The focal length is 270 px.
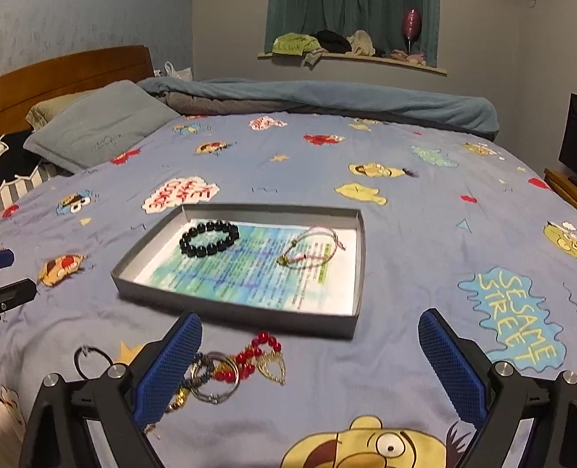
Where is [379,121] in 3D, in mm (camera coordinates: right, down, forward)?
(394, -504, 1079)

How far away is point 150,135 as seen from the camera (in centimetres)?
95.3

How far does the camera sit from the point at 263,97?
1139 millimetres

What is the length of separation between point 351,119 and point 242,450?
1.177 metres

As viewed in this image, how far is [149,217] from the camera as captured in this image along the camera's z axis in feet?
1.505

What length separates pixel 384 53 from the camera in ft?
6.774

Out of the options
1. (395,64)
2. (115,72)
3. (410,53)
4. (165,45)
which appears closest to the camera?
(115,72)

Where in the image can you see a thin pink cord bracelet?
[311,247]

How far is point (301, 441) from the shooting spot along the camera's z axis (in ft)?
0.510

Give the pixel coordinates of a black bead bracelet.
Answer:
(210, 238)

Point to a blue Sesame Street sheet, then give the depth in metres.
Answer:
[421, 224], 0.398 metres

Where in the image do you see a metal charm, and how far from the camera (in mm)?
[86, 350], 225 mm

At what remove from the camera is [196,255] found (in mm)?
367

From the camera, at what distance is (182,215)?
0.438 m

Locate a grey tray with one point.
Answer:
(355, 299)

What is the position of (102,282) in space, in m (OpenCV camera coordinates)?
(-0.270, 0.068, 0.320)

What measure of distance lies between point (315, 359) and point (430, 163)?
2.045 feet

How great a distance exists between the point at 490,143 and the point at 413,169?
2.118 feet

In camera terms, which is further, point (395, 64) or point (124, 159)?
point (395, 64)

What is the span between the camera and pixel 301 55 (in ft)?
6.227

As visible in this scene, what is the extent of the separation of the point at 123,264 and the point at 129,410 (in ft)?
1.038

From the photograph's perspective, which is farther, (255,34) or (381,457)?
(255,34)
